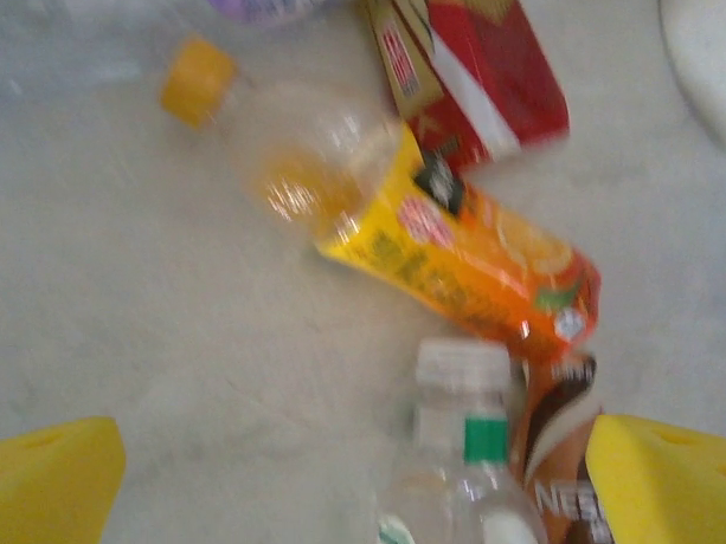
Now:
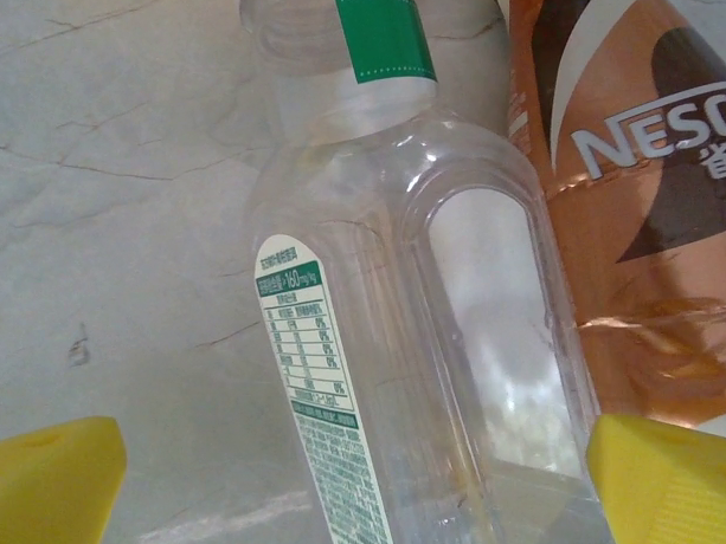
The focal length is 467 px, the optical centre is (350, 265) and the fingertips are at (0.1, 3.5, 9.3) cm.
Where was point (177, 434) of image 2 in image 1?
out of view
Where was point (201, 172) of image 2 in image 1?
[363, 436]
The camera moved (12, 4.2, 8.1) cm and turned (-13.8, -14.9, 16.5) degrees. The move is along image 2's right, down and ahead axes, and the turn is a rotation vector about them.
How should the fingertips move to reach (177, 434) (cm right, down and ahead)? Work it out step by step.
Match in image 1: out of view, so can't triangulate
Depth by eye ≈ 12.9 cm
Right of the camera = (x − centre x) × depth ÷ focal length = (177 − 350) × 12.9 ÷ 467 = -4.8 cm
Down from the camera = (y − centre y) × depth ÷ focal length = (434 − 265) × 12.9 ÷ 467 = 4.7 cm
Offset = (right, down, depth) − fingertips = (-4.8, 4.7, 12.9) − (0.1, 3.5, 9.3) = (-4.9, 1.2, 3.6) cm
Between the fingers? no
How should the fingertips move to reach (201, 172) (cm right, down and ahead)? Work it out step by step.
Match in image 1: (363, 436)
Lens distortion: small
With the camera's turn undone = (363, 436) rotated by (13.8, 14.9, -16.5) degrees = (516, 295)
Parallax in x = 516 − 201 = 315 px
Pixels from centre = 516 − 350 = 166 px
Depth = (focal length × move right − pixels from centre × move ahead) ÷ parallax = (467 × 12 − 166 × 8.1) ÷ 315 = (5604 − 1344.6) ÷ 315 = 4259.4 ÷ 315 = 13.5 cm
Right of the camera = (x − centre x) × depth ÷ focal length = (201 − 350) × 13.5 ÷ 467 = -4.3 cm
Down from the camera = (y − centre y) × depth ÷ focal length = (172 − 265) × 13.5 ÷ 467 = -2.7 cm
Offset = (right, down, depth) − fingertips = (-4.3, -2.7, 13.5) − (0.1, 3.5, 9.3) = (-4.4, -6.2, 4.2) cm
Between the fingers? no
